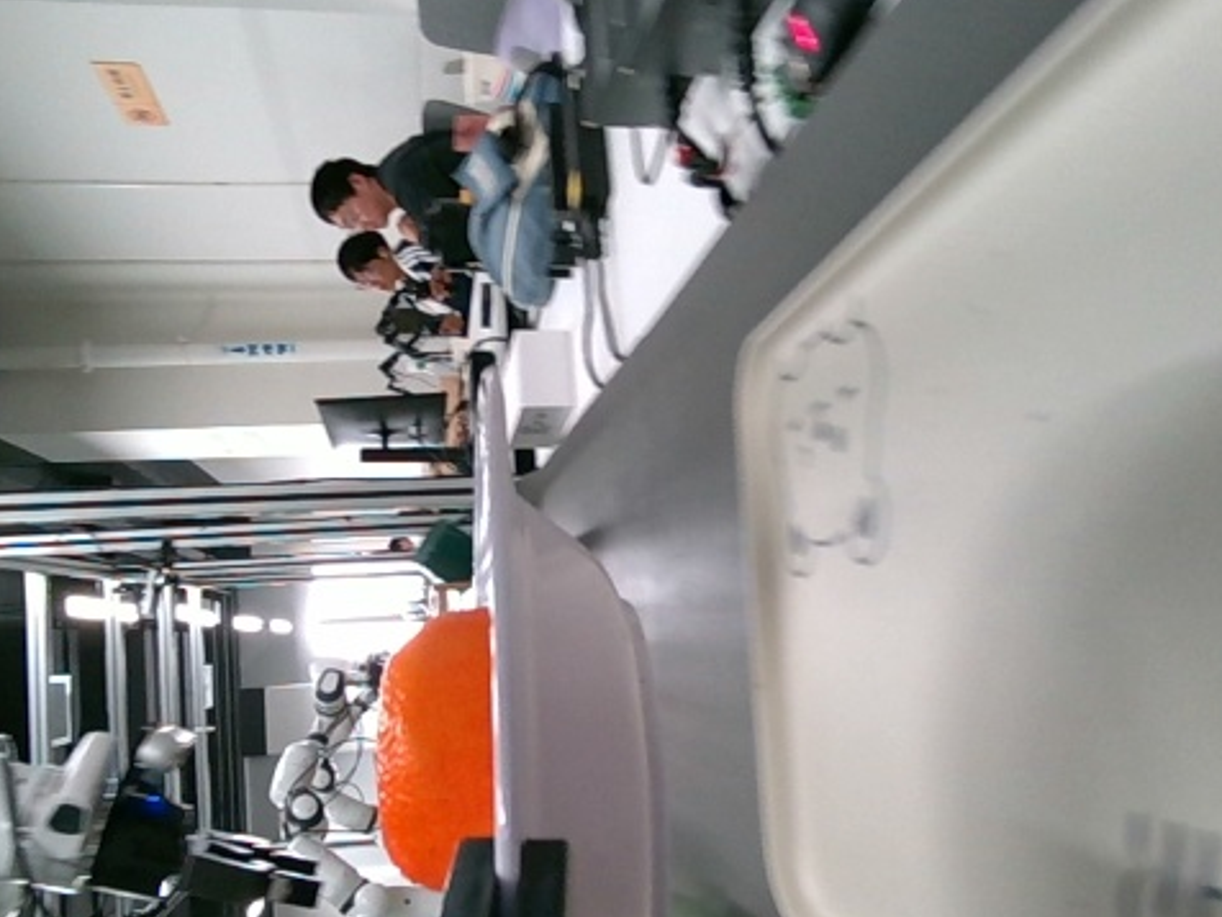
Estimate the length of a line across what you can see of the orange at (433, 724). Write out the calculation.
Real size: about 5.5 cm
Edges: (433, 620), (433, 887)
Size in the image = 887 - 620 = 267 px
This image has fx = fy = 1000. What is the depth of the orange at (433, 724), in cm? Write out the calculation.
Depth = focal length * real size / size in the image = 1000 * 5.5 / 267 = 20.6 cm
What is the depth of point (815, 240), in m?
0.42
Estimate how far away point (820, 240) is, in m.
0.41
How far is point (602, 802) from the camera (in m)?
0.17
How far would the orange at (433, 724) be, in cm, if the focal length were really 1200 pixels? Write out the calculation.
Depth = focal length * real size / size in the image = 1200 * 5.5 / 267 = 24.7 cm
